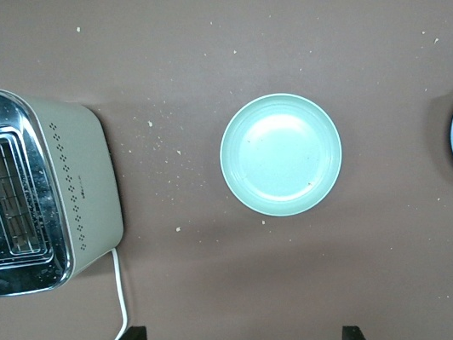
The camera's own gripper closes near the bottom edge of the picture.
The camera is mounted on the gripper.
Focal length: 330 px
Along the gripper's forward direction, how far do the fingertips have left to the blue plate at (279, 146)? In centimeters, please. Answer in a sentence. The gripper's remaining advance to be level with the blue plate at (279, 146) is 40.3 centimeters.
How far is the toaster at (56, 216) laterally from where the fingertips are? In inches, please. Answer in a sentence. The lateral move that lines the hand up with the toaster at (56, 216) is 9.6 inches left.
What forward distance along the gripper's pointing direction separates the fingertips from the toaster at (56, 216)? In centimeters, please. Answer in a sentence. The fingertips would draw level with the toaster at (56, 216) after a forward move of 23.5 centimeters.
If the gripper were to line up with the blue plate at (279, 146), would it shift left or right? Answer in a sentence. With respect to the fingers, the blue plate at (279, 146) is located on the right.
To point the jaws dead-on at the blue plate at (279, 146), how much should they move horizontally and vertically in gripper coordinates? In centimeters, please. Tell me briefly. The gripper should go 3.2 centimeters right and 13.0 centimeters up.
